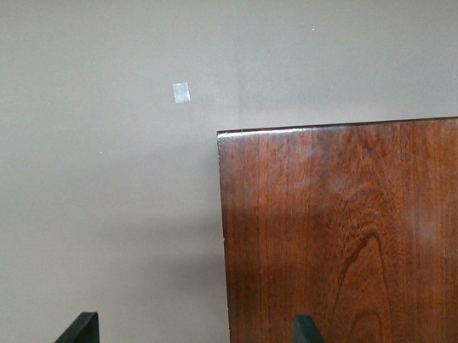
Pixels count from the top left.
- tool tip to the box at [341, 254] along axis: 19 centimeters
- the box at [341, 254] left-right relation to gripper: right
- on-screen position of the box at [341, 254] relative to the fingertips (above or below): above
